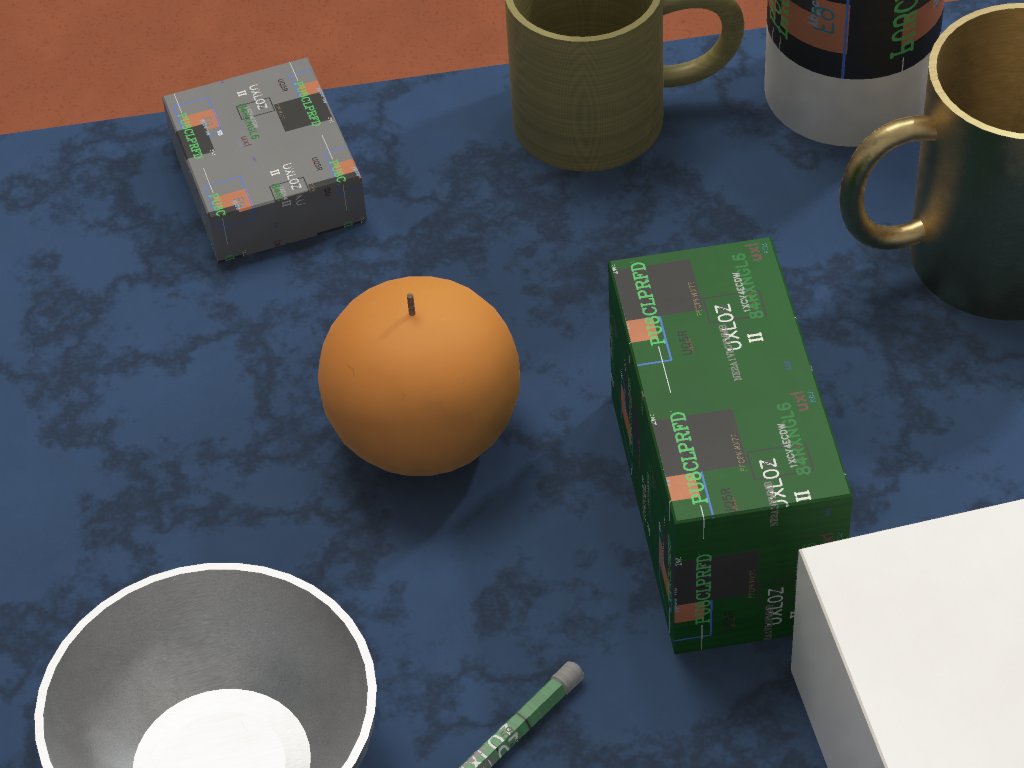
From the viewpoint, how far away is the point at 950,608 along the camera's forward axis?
2.813 feet

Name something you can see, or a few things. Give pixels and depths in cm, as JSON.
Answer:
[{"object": "box", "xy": [722, 438], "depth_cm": 90.3}]

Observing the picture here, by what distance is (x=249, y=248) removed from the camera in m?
1.083

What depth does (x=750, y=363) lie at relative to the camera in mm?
925

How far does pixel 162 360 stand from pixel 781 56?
298 mm

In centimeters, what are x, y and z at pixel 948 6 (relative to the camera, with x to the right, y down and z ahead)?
(20.2, -17.5, 116.8)

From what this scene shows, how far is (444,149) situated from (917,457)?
264 mm

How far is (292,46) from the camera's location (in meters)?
2.207

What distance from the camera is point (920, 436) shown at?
100.4cm

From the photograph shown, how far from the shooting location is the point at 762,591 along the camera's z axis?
0.919 metres

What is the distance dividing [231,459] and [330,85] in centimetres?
119.5

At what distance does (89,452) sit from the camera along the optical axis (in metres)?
1.019

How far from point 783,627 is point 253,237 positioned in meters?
0.296

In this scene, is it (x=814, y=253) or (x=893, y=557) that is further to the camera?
(x=814, y=253)

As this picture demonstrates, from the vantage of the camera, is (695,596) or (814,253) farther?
(814,253)

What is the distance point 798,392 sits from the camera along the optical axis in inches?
36.03

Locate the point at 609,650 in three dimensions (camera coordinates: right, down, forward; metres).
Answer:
(0.036, 0.100, 0.945)

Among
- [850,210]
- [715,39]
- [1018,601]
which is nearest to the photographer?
[1018,601]
